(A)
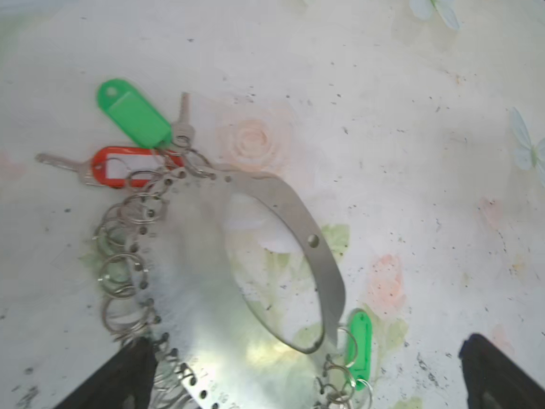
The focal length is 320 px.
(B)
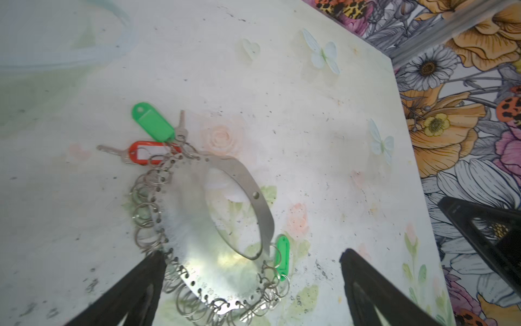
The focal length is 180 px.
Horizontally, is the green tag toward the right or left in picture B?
Left.

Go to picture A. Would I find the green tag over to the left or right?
Left.

